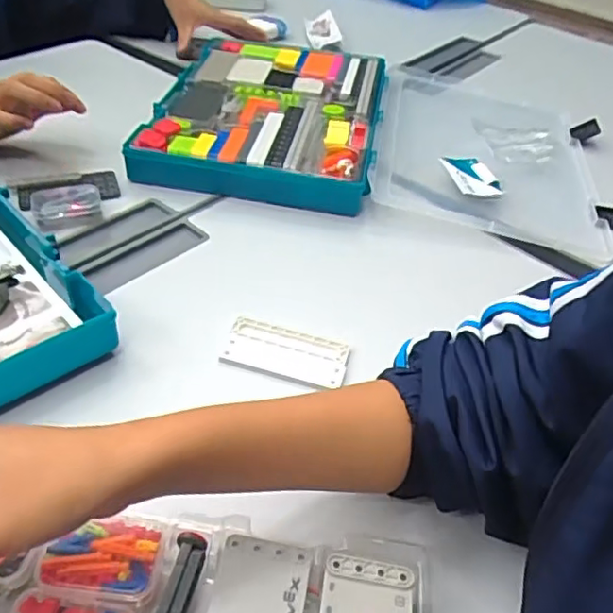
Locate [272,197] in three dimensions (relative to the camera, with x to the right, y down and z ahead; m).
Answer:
(-0.036, -0.115, 0.642)

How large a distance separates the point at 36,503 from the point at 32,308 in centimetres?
27.9

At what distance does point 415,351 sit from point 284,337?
14.0 cm

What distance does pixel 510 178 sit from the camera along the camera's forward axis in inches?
27.59

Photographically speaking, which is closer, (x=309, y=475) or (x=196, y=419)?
(x=196, y=419)

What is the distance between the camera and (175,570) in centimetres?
33.6

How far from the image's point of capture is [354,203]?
636 mm

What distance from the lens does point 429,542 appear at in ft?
1.29

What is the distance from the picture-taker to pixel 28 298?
1.663ft

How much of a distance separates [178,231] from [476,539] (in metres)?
0.39

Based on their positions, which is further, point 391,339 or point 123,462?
point 391,339

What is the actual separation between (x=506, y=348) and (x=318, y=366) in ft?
0.56

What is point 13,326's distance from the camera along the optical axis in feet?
1.57

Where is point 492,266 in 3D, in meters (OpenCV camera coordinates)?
(0.191, -0.041, 0.624)

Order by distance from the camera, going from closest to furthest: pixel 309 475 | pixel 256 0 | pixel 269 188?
pixel 309 475, pixel 269 188, pixel 256 0

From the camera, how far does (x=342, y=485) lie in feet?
1.16

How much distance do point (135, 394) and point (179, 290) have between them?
0.13 meters

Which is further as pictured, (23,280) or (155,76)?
(155,76)

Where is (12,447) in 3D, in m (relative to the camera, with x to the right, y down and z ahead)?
(-0.132, 0.063, 0.270)

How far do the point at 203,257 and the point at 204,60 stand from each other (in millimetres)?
404

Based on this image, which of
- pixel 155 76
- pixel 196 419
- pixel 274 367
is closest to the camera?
pixel 196 419

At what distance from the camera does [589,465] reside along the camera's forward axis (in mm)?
201

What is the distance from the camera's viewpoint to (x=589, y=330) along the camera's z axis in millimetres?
294
